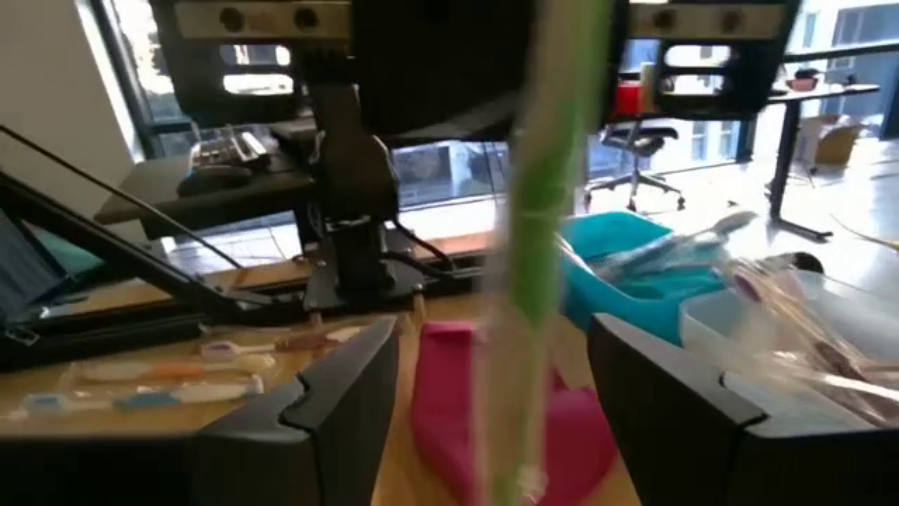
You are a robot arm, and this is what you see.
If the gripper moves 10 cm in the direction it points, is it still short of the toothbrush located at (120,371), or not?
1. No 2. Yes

2

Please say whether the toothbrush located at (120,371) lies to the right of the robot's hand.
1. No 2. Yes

1

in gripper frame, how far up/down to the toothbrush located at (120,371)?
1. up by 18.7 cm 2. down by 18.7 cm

2

